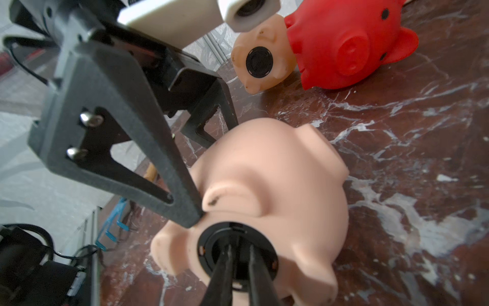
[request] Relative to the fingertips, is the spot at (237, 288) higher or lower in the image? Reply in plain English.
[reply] In the image, the spot at (237, 288) appears lower than the fingertips.
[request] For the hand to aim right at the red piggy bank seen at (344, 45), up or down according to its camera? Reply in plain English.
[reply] To aim directly at the red piggy bank seen at (344, 45), the end effector must shift, in its own camera frame, up.
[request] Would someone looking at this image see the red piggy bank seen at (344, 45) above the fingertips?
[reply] Yes.
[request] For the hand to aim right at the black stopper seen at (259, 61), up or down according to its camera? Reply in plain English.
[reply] To aim directly at the black stopper seen at (259, 61), the end effector must shift, in its own camera frame, up.
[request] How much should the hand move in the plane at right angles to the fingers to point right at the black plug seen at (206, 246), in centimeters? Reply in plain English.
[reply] To line the gripper up with the black plug seen at (206, 246), it should move 1.8 cm left and 0.4 cm up.
